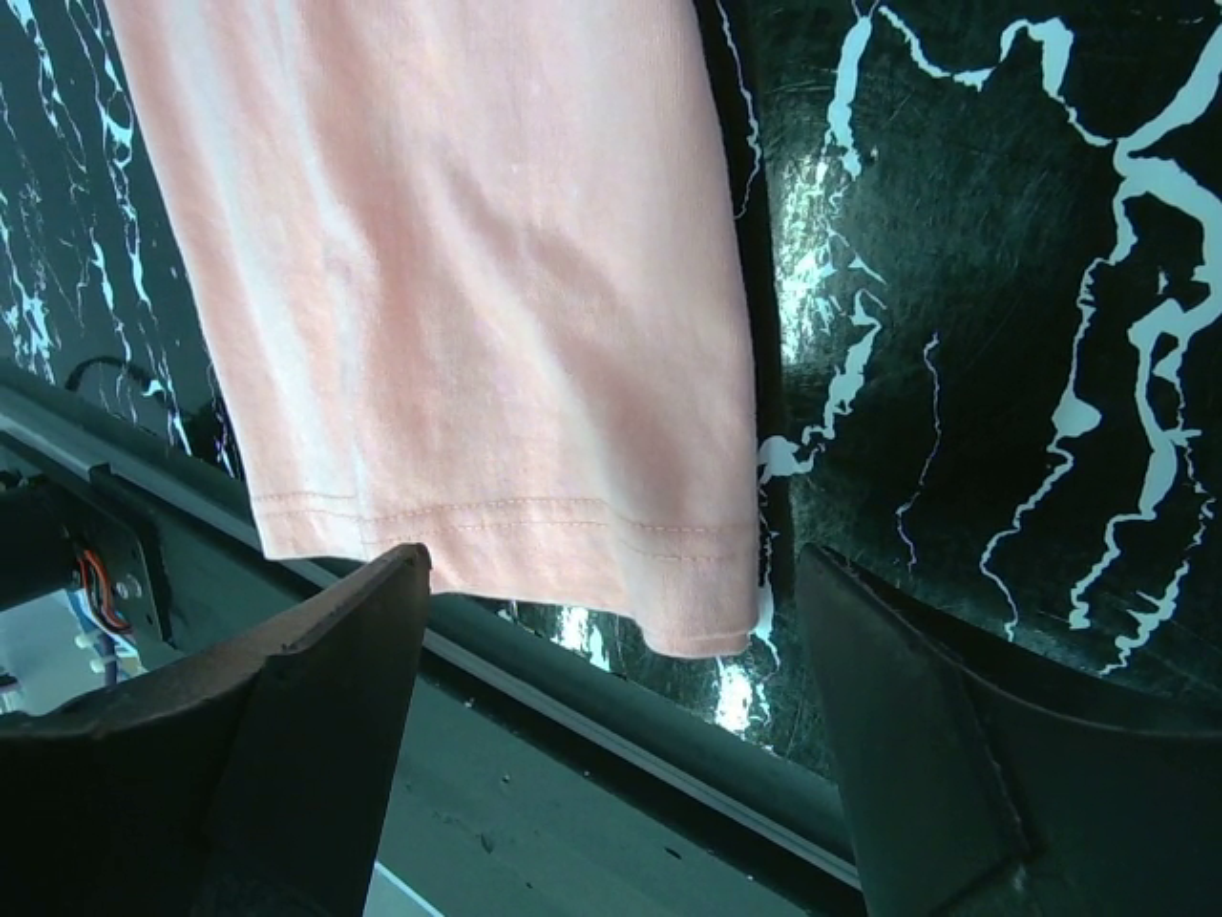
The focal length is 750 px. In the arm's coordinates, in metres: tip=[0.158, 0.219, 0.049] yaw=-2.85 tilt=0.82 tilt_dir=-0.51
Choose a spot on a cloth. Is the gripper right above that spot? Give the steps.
Cloth: at (451, 214)
Spot straight below the gripper: (661, 533)
Offset right in the image ≈ -0.068 m
Offset up in the image ≈ 0.066 m
Image right, in the arm's axes = (cos(yaw), sin(yaw)) = (cos(-2.85), sin(-2.85)) = (-0.958, -0.287)
Image up, in the arm's axes = (-sin(yaw), cos(yaw)) = (0.287, -0.958)
Move = offset right × image right + offset up × image up = -0.068 × (-0.958, -0.287) + 0.066 × (0.287, -0.958) = (0.084, -0.044) m
Goal = tip + move = (0.158, 0.219) + (0.084, -0.044) = (0.242, 0.175) m
Distance to move = √(0.084² + (-0.044)²) = 0.095 m
Lined up (within 0.02 m)? 0.095 ≥ 0.02, so no
